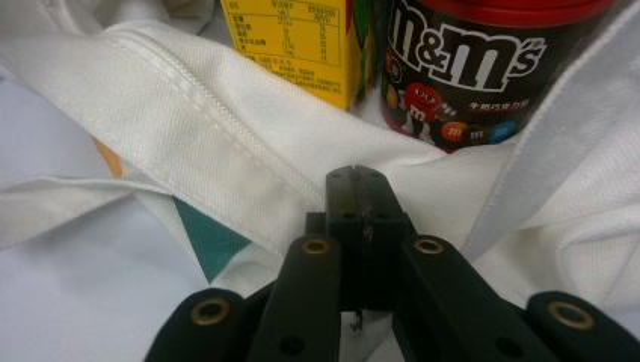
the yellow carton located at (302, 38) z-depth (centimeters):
11.0
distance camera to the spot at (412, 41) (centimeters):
10.9
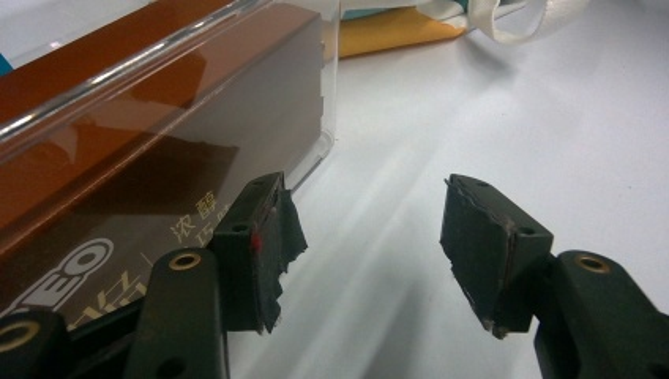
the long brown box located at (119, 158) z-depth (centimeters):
6.8
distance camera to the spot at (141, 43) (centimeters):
9.2
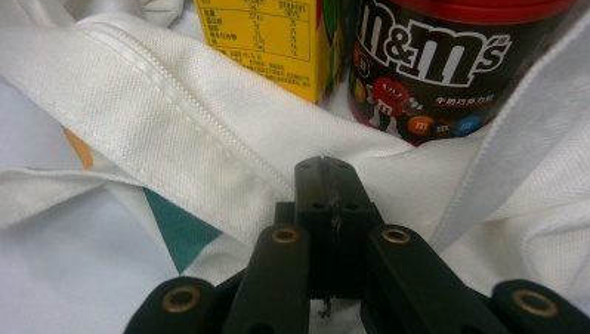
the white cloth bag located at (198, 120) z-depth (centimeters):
10.3
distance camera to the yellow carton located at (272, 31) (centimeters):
10.9
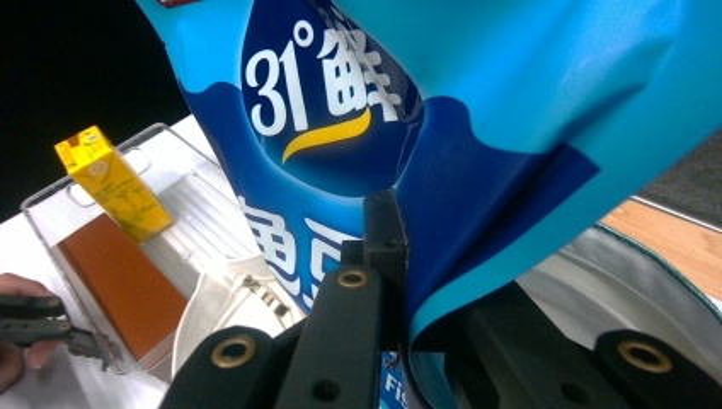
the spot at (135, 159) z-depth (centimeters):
51.6
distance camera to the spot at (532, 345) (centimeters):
5.6
